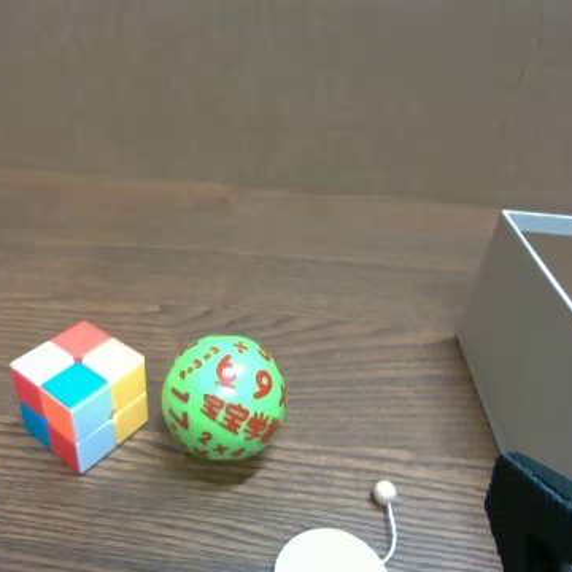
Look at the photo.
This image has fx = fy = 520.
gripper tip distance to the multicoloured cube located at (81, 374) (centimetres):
18.4
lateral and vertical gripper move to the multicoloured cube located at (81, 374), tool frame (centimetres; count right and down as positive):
(-8.0, 8.2)
